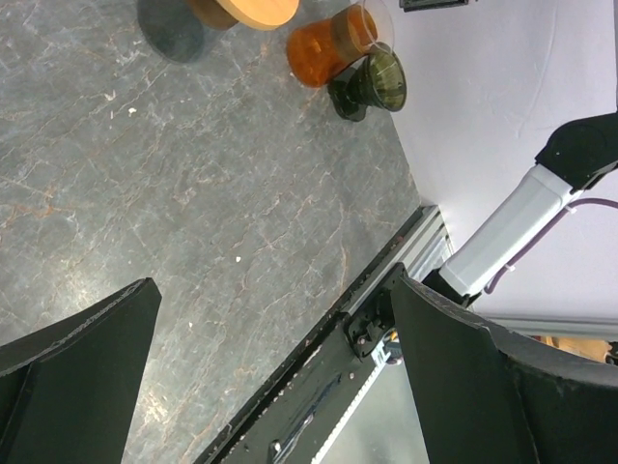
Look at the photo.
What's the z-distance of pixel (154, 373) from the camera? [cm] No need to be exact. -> About 41 cm.
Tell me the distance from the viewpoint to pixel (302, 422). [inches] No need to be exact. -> About 22 in.
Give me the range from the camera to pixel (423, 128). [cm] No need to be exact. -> About 84 cm.
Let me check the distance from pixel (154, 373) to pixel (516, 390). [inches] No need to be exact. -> About 16 in.
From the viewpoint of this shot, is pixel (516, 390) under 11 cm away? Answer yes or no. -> Yes.
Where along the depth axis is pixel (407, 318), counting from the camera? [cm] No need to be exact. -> About 13 cm.
